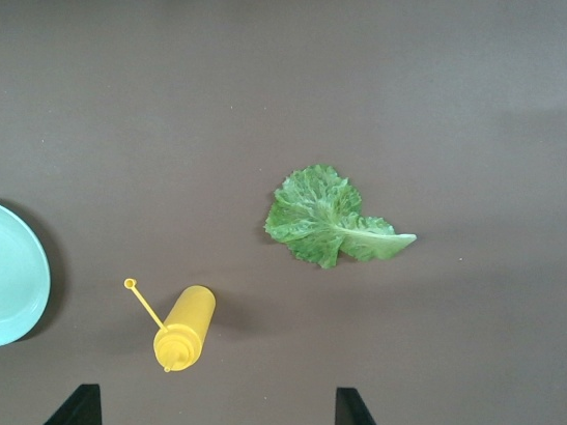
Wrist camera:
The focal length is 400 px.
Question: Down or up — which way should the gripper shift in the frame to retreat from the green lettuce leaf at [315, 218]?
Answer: Down.

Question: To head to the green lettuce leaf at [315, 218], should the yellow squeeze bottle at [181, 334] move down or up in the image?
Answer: Up.

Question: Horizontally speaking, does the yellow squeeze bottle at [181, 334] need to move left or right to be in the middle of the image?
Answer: Right.

